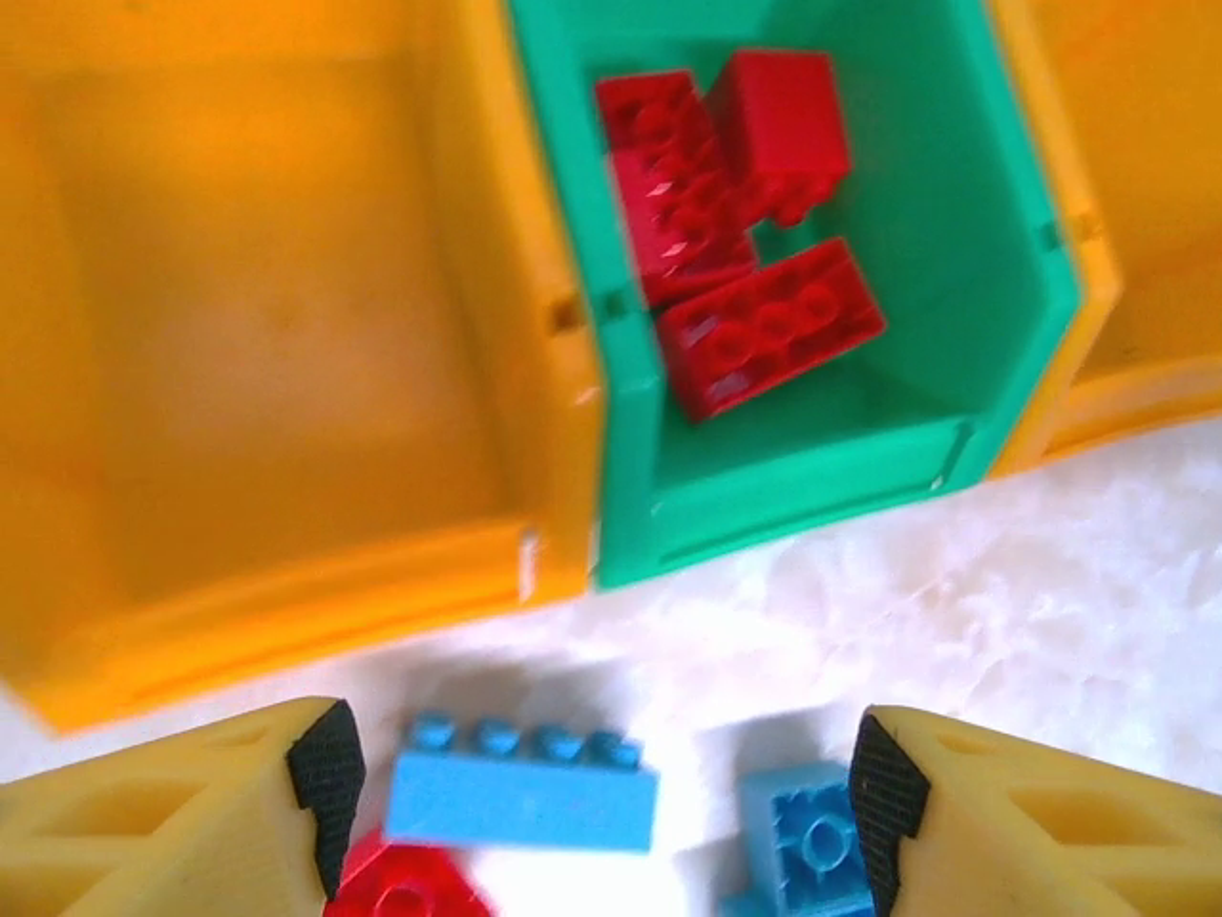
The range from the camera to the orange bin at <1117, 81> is 0.265 m.
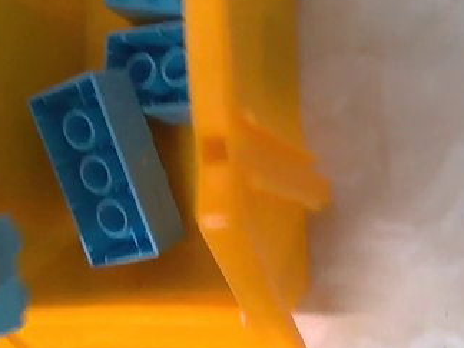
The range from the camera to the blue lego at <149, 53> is 0.206 m.
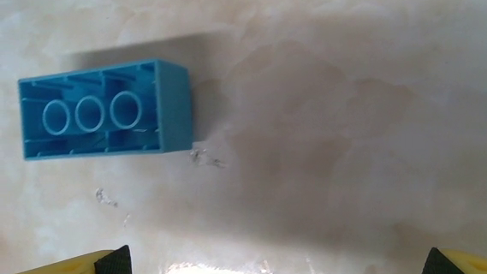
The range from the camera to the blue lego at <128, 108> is 0.121 m.
